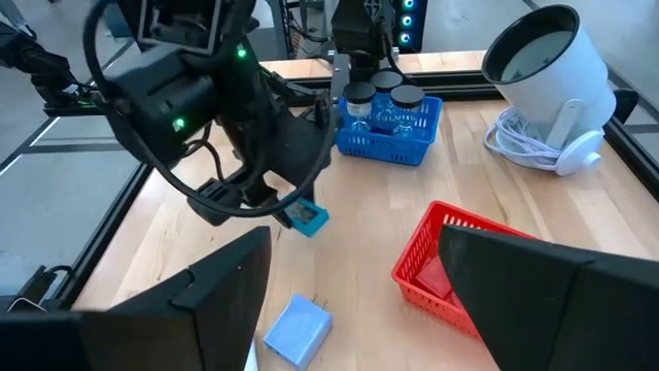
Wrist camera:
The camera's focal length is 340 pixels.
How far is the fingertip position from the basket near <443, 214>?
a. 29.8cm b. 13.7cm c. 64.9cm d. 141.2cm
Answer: a
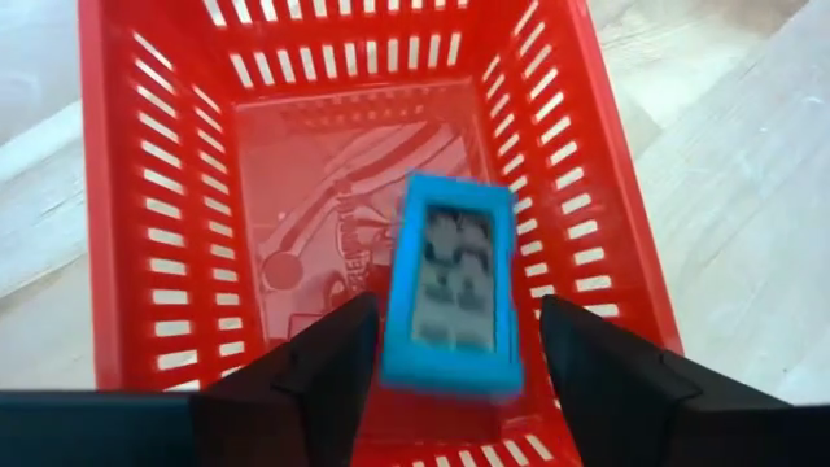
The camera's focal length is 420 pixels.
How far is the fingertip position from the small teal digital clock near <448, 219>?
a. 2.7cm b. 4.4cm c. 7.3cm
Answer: a
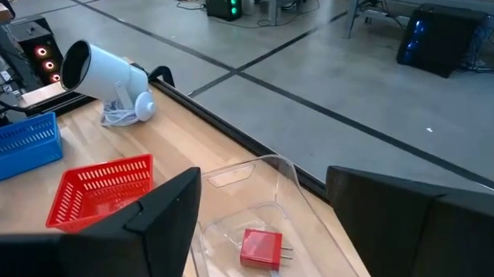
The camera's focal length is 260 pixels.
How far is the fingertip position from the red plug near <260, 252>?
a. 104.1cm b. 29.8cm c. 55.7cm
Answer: b
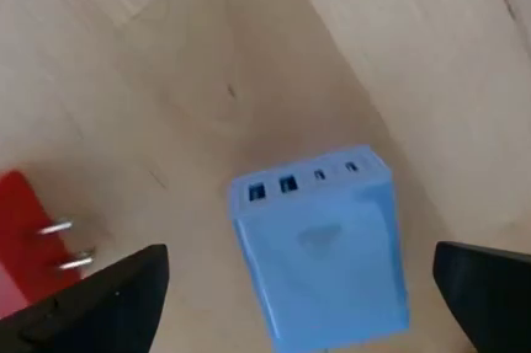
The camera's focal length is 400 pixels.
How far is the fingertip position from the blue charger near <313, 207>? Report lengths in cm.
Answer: 1.6cm.
